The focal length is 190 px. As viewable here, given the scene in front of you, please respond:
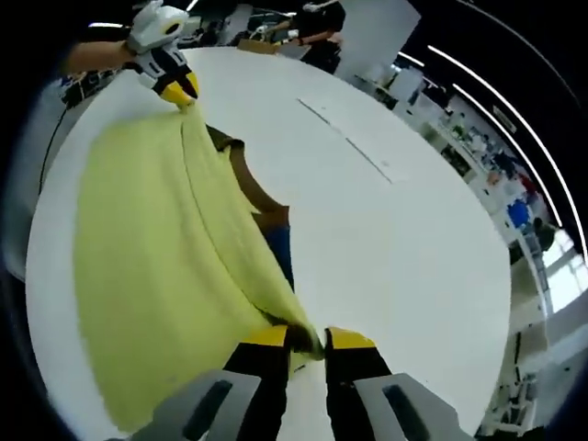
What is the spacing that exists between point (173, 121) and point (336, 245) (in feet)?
0.908

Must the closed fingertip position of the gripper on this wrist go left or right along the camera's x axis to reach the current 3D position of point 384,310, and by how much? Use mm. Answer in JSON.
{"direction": "right", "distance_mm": 64}

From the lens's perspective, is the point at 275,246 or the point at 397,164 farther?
the point at 397,164

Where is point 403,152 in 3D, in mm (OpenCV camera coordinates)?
(247, -206, 404)

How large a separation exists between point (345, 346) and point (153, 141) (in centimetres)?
28.2

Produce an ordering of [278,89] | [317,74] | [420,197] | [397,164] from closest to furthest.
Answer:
[420,197] < [397,164] < [278,89] < [317,74]

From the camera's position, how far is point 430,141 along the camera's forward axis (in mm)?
2028

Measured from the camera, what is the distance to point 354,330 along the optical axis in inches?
5.65

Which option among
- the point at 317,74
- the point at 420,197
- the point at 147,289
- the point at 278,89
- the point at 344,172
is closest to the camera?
the point at 147,289

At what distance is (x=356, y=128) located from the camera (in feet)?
1.226

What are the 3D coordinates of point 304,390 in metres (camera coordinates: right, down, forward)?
(0.001, 0.109, 0.107)

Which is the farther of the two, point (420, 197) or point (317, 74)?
point (317, 74)

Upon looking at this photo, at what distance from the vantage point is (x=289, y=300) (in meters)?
0.119

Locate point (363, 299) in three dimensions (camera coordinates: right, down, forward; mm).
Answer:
(53, 56, 161)

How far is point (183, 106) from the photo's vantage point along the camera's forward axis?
0.203 metres

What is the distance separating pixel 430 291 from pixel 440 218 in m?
0.177

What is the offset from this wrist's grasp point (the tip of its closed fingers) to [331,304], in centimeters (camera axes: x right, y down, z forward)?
(1.1, 0.0, 2.2)

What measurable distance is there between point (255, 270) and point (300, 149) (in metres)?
0.192

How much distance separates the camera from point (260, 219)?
0.161 meters

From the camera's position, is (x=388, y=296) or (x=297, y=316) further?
(x=388, y=296)

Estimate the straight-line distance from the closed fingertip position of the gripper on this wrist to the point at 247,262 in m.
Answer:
0.062

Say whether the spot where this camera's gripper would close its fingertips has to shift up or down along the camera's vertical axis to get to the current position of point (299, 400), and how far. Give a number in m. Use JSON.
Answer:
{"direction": "down", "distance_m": 0.060}

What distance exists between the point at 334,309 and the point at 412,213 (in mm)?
207

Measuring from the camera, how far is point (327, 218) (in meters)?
0.198

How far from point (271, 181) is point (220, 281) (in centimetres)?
12.0

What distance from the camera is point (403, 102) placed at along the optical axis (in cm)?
155.7

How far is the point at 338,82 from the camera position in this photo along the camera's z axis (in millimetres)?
732
